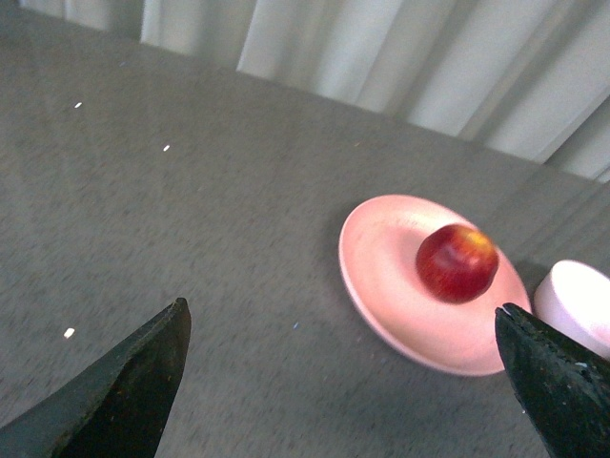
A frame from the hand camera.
**How far back from the lens is the apple? Reply in plain English.**
The depth is 0.372 m.

**How far back from the lens is the plate? Reply in plain English.**
The depth is 0.379 m.

**Please compute the straight-line distance between the apple at (456, 260) and the plate at (450, 338). Reply in plain English.**
It comes to 0.079 m.

**gripper aperture needed for the apple? Reply in plain English.**
Close to 0.079 m.

